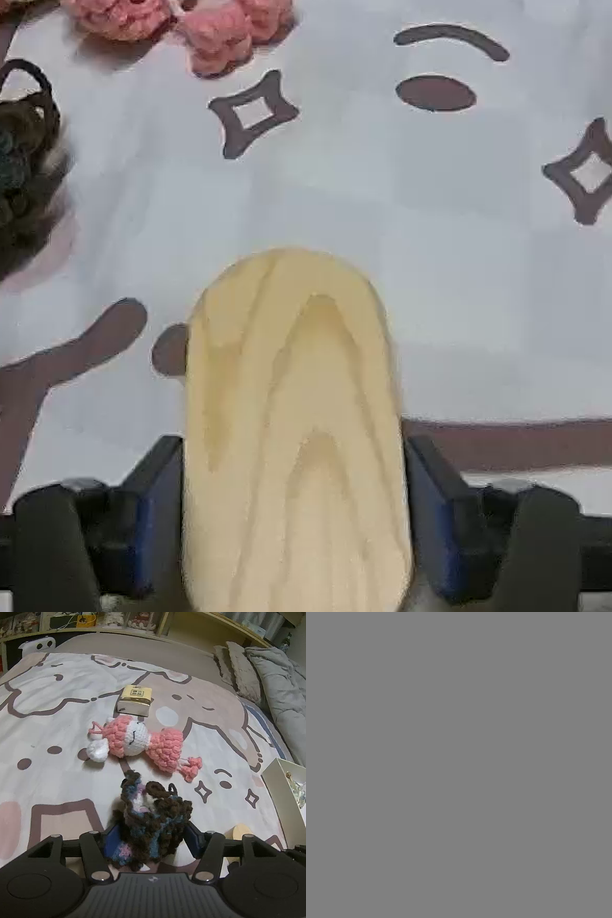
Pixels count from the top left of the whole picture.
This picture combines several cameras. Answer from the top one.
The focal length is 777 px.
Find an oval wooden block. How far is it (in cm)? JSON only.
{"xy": [291, 424], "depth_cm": 12.7}
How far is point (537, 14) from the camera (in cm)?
23.2
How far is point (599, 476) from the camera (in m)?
0.153
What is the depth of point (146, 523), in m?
0.100
